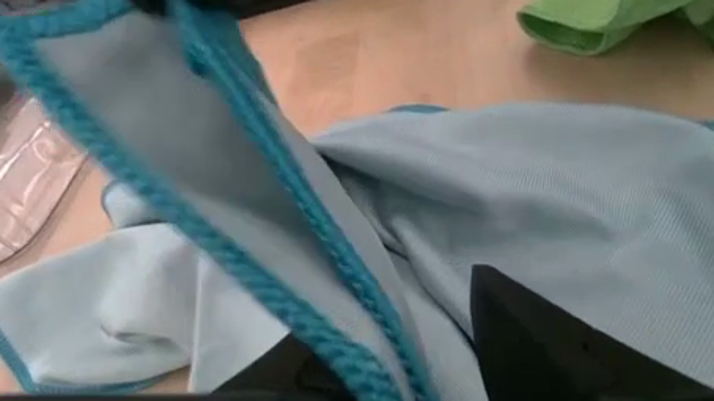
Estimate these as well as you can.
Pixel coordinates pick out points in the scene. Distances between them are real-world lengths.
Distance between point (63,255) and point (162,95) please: 22 cm.
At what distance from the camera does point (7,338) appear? 24 cm.
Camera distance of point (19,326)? 24 cm.
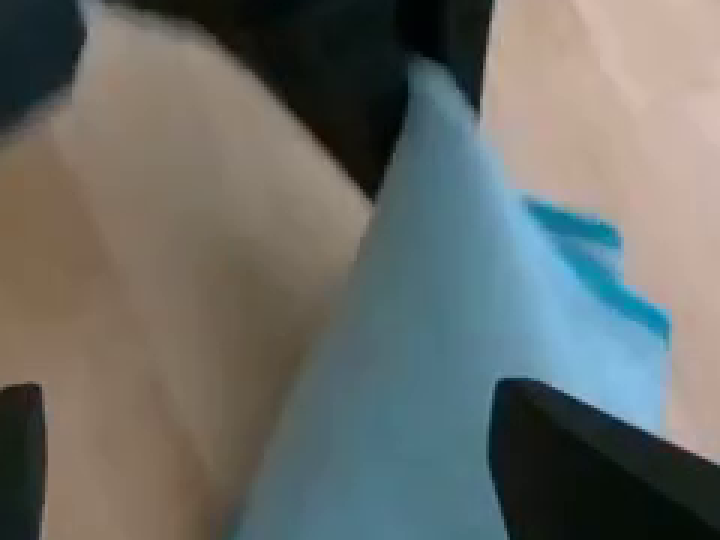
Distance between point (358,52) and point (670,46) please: 21 cm.
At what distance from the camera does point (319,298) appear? 23 cm.
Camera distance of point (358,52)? 16 cm.
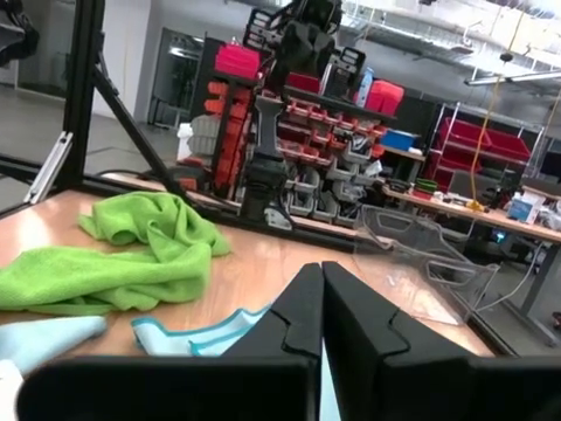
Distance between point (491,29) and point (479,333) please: 512 cm.
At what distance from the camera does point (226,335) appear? 41 cm.
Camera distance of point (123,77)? 513 cm.
